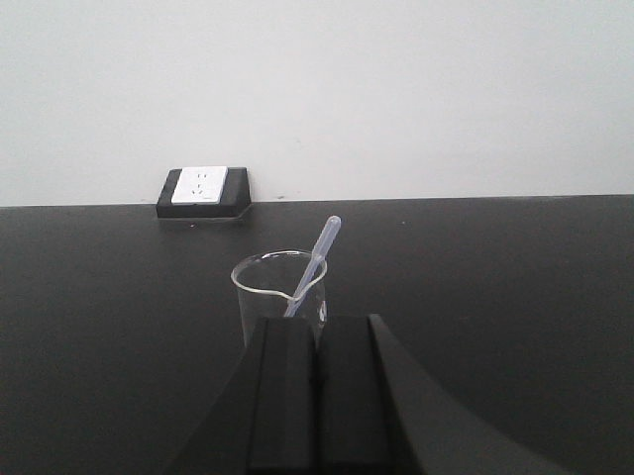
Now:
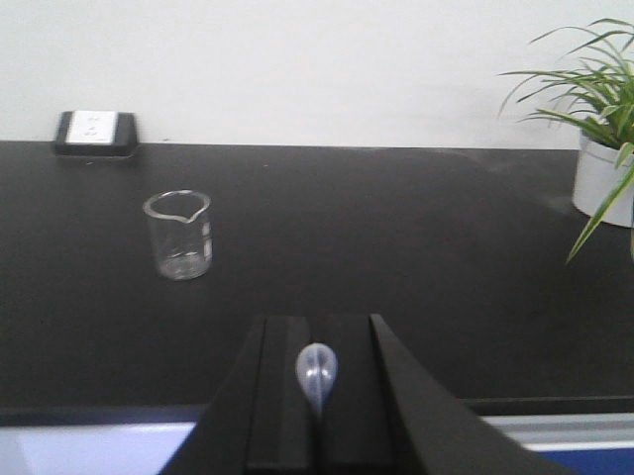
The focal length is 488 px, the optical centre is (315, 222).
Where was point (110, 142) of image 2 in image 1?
[217, 200]
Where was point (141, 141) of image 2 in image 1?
[253, 199]
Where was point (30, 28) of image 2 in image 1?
[139, 80]
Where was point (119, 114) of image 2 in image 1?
[229, 169]
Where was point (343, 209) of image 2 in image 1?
[526, 280]
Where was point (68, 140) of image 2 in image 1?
[172, 200]
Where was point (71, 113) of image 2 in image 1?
[178, 170]
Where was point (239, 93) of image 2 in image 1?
[366, 137]
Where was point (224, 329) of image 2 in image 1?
out of view
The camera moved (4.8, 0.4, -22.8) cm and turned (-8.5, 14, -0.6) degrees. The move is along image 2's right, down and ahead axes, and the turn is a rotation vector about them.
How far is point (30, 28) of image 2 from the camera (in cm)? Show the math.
Same point in image 1: (139, 80)
Lens distortion: small
Without the rotation = (139, 80) rotated by (8.5, -14, 0.6) degrees = (-27, -32)
Parallax in y = -32 - 28 = -60 px
Pixels from centre = -32 - 222 = -254 px
Depth = (focal length * move down - pixels from centre * move ahead) / parallax = (488 * 0.4 - (-254) * (-22.8)) / (-60) = (195.2 - 5791.2) / (-60) = -5596 / (-60) = 93.3 cm
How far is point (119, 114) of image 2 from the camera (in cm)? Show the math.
Same point in image 1: (229, 169)
Lens distortion: small
Without the rotation = (229, 169) rotated by (8.5, -14, 0.6) degrees = (94, 85)
Parallax in y = 85 - 114 = -29 px
Pixels from centre = 85 - 222 = -137 px
Depth = (focal length * move down - pixels from centre * move ahead) / parallax = (488 * 0.4 - (-137) * (-22.8)) / (-29) = (195.2 - 3123.6) / (-29) = -2928.4 / (-29) = 101.0 cm
